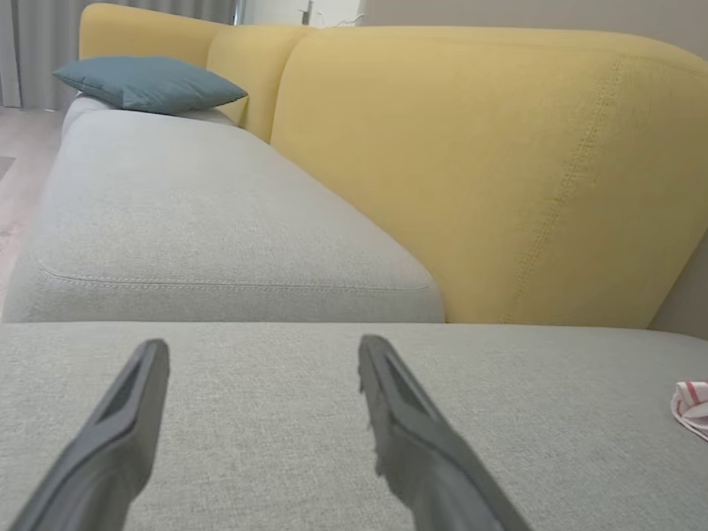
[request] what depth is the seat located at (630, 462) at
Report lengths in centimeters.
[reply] 32.8 cm
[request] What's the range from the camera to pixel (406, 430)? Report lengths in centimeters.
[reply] 7.8 cm
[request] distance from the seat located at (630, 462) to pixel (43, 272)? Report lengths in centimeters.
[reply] 54.0 cm
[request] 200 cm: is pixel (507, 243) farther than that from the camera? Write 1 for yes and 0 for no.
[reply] 0
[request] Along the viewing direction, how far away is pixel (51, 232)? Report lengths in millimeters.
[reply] 532 mm
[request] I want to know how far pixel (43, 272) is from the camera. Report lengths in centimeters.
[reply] 47.2 cm
